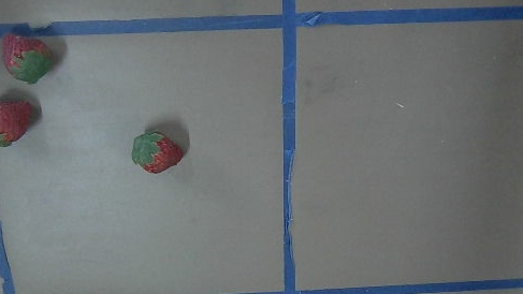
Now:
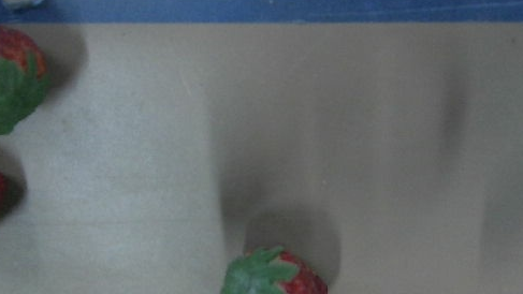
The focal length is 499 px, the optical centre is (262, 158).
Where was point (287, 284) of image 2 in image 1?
[157, 142]
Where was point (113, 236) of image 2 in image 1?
[82, 132]
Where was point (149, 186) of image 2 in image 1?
[98, 107]
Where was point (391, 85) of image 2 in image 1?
[200, 57]
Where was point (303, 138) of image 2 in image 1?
[165, 82]
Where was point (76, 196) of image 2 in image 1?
[65, 114]
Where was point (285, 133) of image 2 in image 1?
[157, 80]
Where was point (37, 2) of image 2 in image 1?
[44, 27]
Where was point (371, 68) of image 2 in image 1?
[190, 50]
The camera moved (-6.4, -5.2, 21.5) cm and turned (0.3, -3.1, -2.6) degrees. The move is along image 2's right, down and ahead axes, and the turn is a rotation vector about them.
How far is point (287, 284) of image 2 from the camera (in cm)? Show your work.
Match in image 1: (157, 142)
Lens distortion: small
With the camera's turn undone = (157, 142) rotated by (-0.3, 3.1, 2.6) degrees = (186, 141)
Shift in y = 141 - 284 = -143 px
Pixels from centre = 141 - 158 = -17 px
Depth = (focal length · move down - pixels from centre · move ahead) / shift = (499 · (-5.2) - (-17) · 21.5) / (-143) = (-2594.8 - (-365.5)) / (-143) = -2229.3 / (-143) = 15.6 cm
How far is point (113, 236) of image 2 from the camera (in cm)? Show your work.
Match in image 1: (82, 132)
Lens distortion: small
With the camera's turn undone = (82, 132) rotated by (-0.3, 3.1, 2.6) degrees = (113, 128)
Shift in y = 128 - 236 = -108 px
Pixels from centre = 128 - 158 = -30 px
Depth = (focal length · move down - pixels from centre · move ahead) / shift = (499 · (-5.2) - (-30) · 21.5) / (-108) = (-2594.8 - (-645)) / (-108) = -1949.8 / (-108) = 18.1 cm
